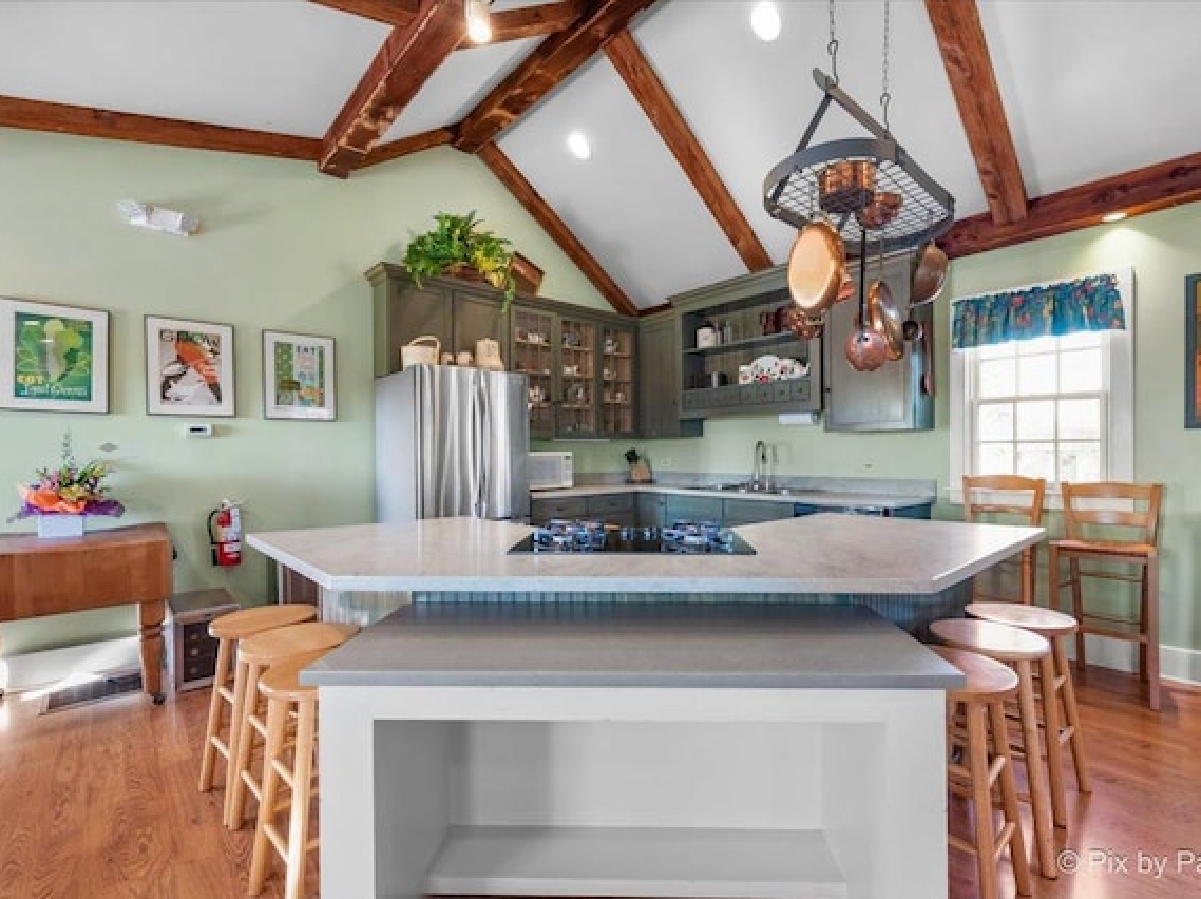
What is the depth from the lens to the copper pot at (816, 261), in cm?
187.5
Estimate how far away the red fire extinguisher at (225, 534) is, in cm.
357.1
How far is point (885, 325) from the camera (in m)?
2.201
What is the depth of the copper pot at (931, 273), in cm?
225.0
